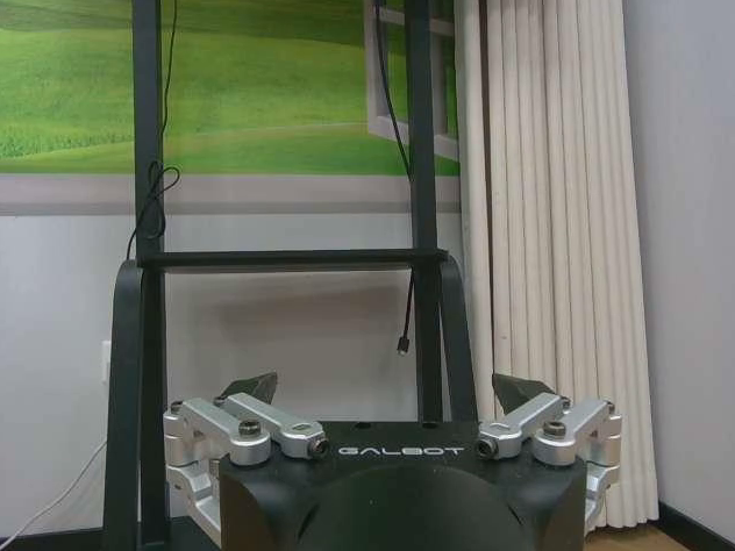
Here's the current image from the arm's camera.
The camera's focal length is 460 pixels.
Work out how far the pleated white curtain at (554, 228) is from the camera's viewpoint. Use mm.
919mm
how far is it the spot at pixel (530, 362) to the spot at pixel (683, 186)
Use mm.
454mm
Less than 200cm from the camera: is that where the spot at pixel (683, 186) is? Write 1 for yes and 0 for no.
1
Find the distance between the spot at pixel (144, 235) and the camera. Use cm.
79.4cm
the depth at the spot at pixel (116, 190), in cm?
92.1cm
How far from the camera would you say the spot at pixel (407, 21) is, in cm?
92.8cm
